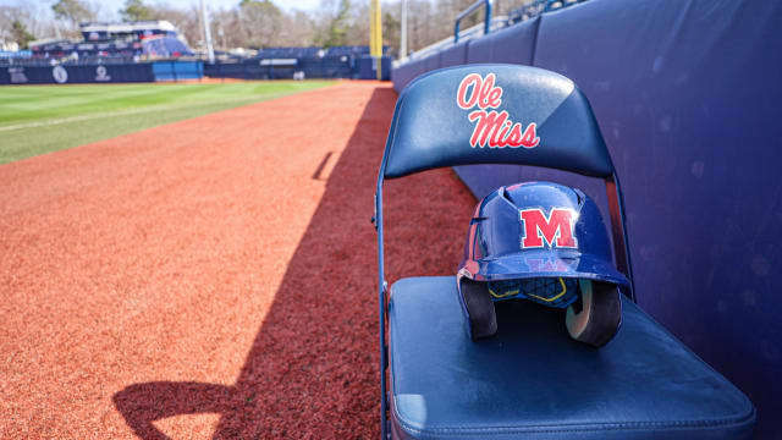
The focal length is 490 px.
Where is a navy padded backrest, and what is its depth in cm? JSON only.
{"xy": [523, 106], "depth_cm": 87.8}
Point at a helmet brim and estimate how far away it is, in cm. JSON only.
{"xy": [546, 268], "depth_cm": 67.3}
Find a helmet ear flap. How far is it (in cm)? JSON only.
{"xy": [595, 313], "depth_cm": 70.3}
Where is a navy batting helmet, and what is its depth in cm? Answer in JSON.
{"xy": [541, 259], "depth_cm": 69.5}
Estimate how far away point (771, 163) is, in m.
0.670
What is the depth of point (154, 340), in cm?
128.7
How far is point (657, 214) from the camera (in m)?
0.898
